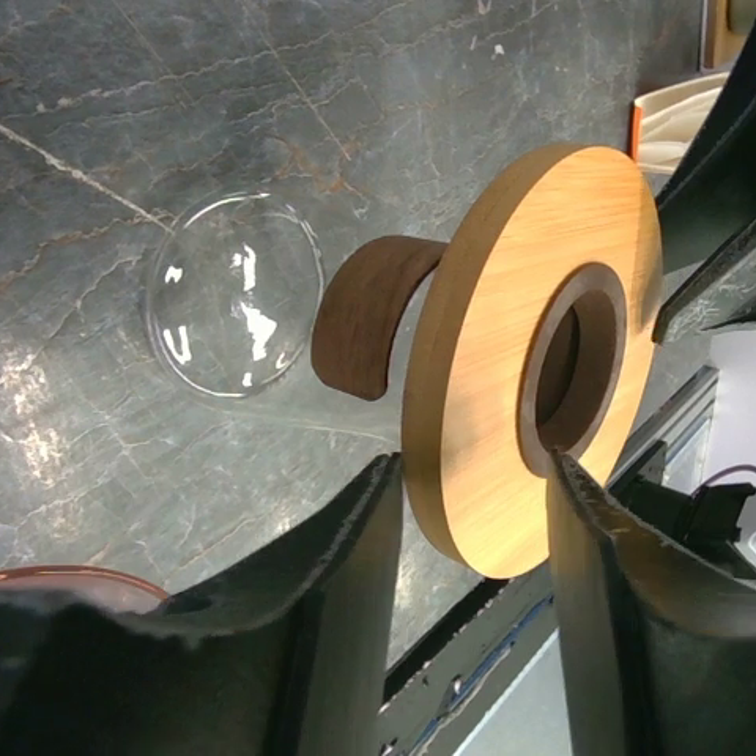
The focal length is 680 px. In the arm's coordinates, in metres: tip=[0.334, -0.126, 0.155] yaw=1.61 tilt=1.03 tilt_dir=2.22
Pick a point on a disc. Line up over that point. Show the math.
Disc: pixel (493, 396)
Spot straight below the gripper: (459, 460)
Gap right in the picture ≈ 0.012 m
Gap up in the picture ≈ 0.012 m
Picture right, in the arm's axes = (cos(yaw), sin(yaw)) = (cos(1.61), sin(1.61)) = (-0.039, 0.999)
Picture up, in the arm's axes = (-sin(yaw), cos(yaw)) = (-0.999, -0.039)
Move = gap right · picture right + gap up · picture up = 0.012 · (-0.039, 0.999) + 0.012 · (-0.999, -0.039) = (-0.012, 0.012) m
New position = tip + move = (0.334, -0.126) + (-0.012, 0.012) = (0.322, -0.114) m
Distance to move = √((-0.012)² + 0.012²) = 0.017 m
Lined up before the move (within 0.02 m)? 0.017 < 0.02, so yes
